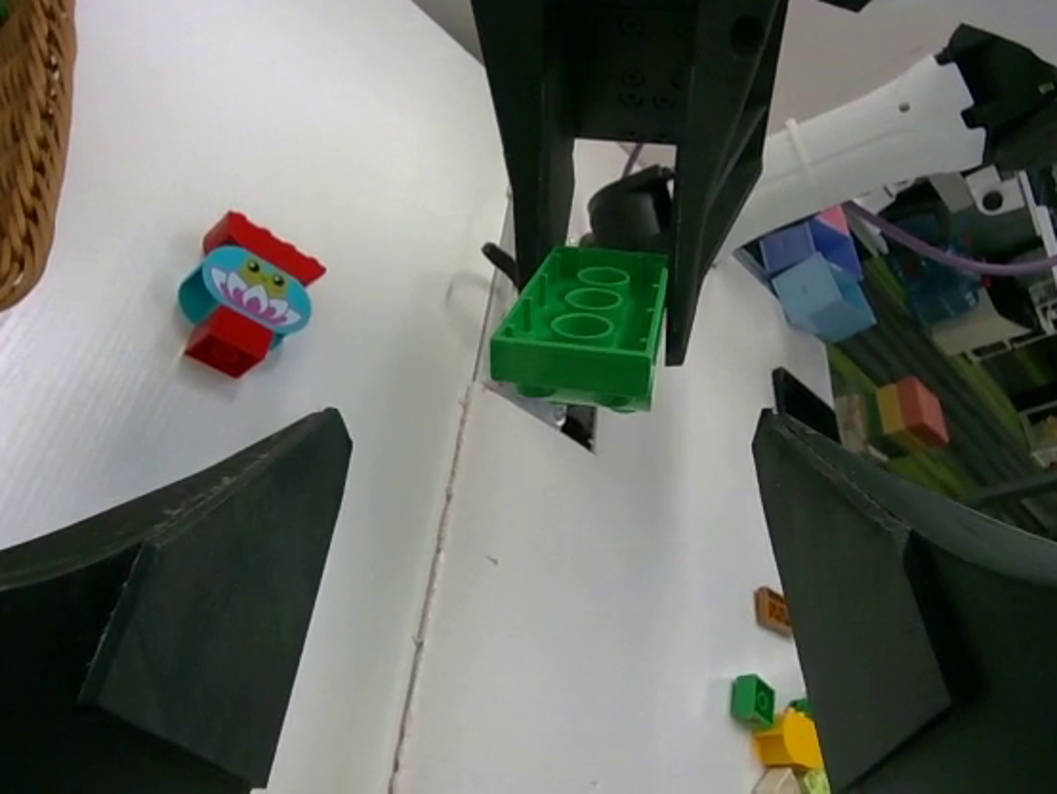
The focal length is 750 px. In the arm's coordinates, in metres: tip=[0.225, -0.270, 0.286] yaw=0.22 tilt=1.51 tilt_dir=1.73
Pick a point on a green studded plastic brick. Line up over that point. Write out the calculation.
Green studded plastic brick: at (605, 363)
Spot straight below the gripper: (97, 658)
Offset right in the image: about 0.000 m
Offset up in the image: about 0.007 m
Image right, in the arm's axes = (cos(yaw), sin(yaw)) = (cos(0.22), sin(0.22)) = (0.976, 0.218)
Image up, in the arm's axes = (-sin(yaw), cos(yaw)) = (-0.218, 0.976)
Move = offset right * image right + offset up * image up = 0.000 * (0.976, 0.218) + 0.007 * (-0.218, 0.976) = (-0.002, 0.007) m
Target = tip + move = (0.225, -0.270) + (-0.002, 0.007) = (0.223, -0.263) m
Distance to move = sqrt((-0.002)^2 + 0.007^2) = 0.007 m
Lined up already (within 0.02 m)? 0.007 < 0.02, so yes
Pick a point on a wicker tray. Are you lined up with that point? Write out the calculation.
Wicker tray: at (21, 58)
Spot straight below the gripper: (97, 658)
Offset right in the image: about -0.127 m
Offset up in the image: about 0.234 m
Image right, in the arm's axes = (cos(yaw), sin(yaw)) = (cos(0.22), sin(0.22)) = (0.976, 0.218)
Image up, in the arm's axes = (-sin(yaw), cos(yaw)) = (-0.218, 0.976)
Move = offset right * image right + offset up * image up = -0.127 * (0.976, 0.218) + 0.234 * (-0.218, 0.976) = (-0.175, 0.201) m
Target = tip + move = (0.225, -0.270) + (-0.175, 0.201) = (0.050, -0.069) m
Distance to move = sqrt((-0.175)^2 + 0.201^2) = 0.267 m
Lined up (within 0.02 m)? 0.267 >= 0.02, so no
